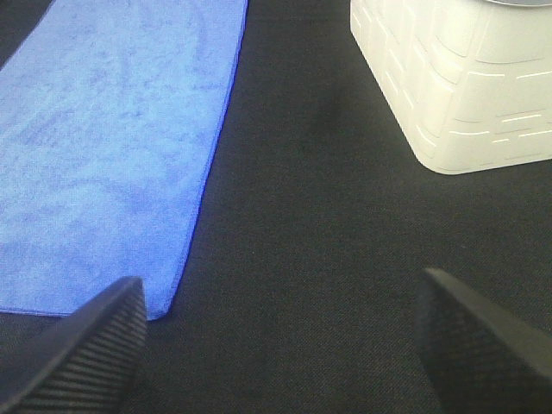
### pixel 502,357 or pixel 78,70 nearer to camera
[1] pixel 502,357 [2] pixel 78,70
[1]

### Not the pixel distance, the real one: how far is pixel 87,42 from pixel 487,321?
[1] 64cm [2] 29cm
[1]

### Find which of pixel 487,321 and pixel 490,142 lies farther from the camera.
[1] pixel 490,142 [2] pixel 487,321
[1]

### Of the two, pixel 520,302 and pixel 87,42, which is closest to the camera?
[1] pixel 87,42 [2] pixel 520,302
[2]

